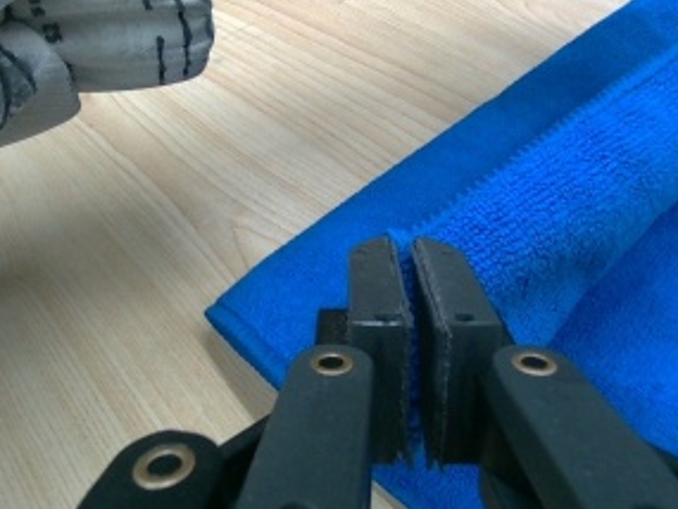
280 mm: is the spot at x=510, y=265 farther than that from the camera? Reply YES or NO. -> NO
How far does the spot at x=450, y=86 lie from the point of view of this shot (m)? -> roughly 0.265 m
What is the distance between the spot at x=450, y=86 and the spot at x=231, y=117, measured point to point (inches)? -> roughly 4.5 in
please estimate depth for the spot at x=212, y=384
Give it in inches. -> roughly 6.9 in
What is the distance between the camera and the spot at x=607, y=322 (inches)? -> roughly 6.8 in
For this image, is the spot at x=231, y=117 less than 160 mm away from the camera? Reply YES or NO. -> NO
